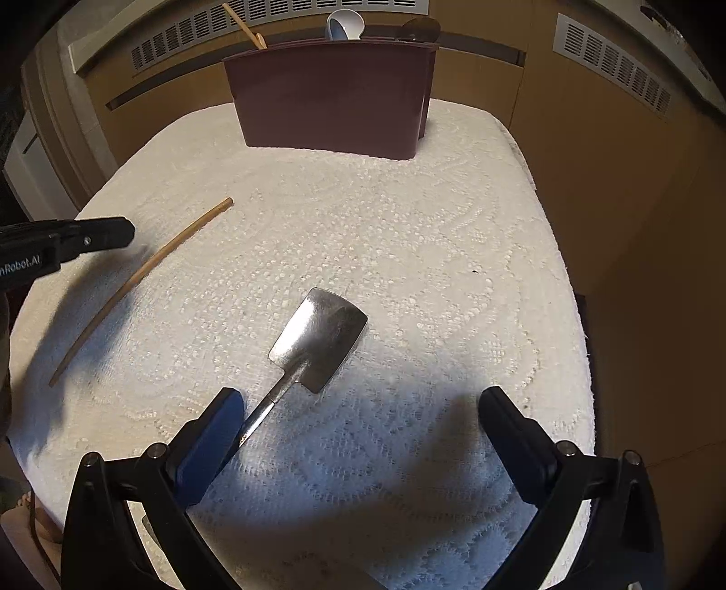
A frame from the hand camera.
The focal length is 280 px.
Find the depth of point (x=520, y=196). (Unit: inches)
7.5 inches.
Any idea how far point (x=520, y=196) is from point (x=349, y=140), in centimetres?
15.1 centimetres.
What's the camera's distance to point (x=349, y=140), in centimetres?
20.8 centimetres.
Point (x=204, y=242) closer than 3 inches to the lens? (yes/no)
No.
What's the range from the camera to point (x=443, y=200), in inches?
7.2 inches.
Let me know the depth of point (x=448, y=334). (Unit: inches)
5.0 inches.
